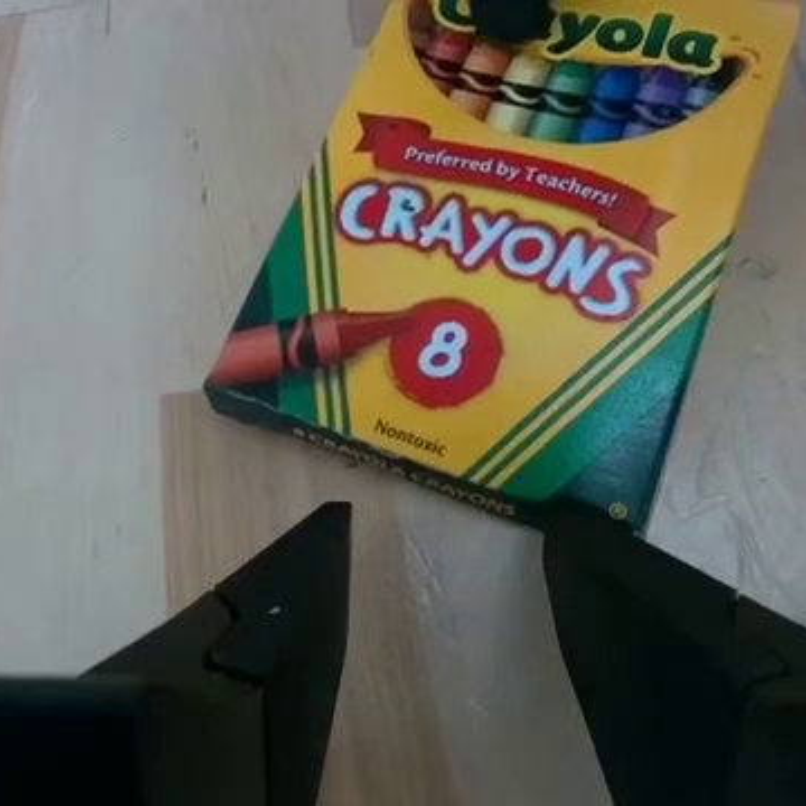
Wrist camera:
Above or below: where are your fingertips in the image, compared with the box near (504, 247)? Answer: below
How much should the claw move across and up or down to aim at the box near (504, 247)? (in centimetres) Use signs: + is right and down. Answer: [0.9, -3.8]
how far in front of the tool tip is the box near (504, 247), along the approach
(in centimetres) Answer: 2.5
